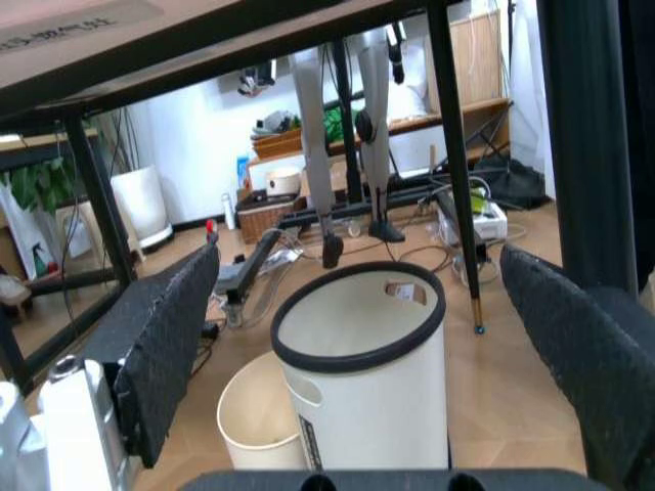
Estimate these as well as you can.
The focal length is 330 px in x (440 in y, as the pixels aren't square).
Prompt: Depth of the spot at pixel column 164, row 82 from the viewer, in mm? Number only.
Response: 954

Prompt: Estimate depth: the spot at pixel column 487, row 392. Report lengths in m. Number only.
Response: 0.843

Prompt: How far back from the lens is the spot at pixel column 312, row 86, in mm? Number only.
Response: 1075

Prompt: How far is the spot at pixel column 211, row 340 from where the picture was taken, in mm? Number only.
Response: 1355

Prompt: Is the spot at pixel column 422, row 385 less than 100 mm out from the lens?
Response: no

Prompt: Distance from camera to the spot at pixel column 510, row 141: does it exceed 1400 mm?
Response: yes

